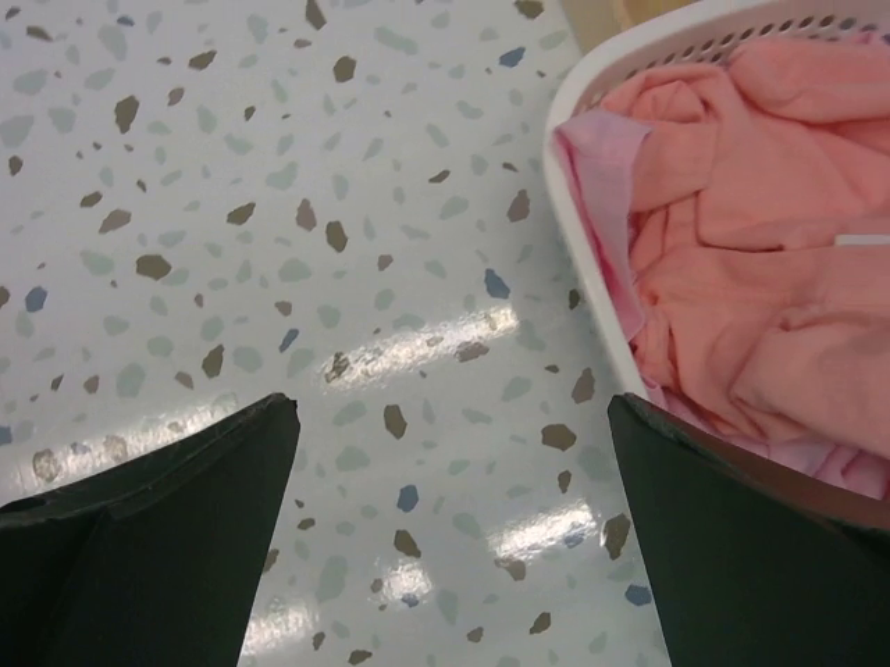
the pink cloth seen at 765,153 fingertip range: 0.232 m.
